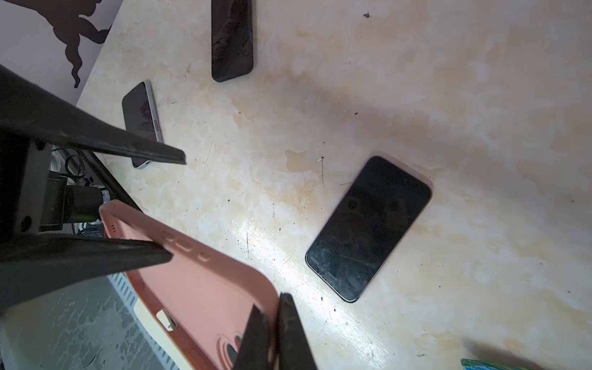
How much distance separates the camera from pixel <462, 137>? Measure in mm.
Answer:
260mm
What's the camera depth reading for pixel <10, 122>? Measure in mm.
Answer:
73mm
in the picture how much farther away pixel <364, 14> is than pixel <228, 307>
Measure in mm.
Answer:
195mm
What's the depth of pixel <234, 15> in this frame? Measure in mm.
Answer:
359mm
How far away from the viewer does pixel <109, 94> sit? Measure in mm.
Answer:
469mm
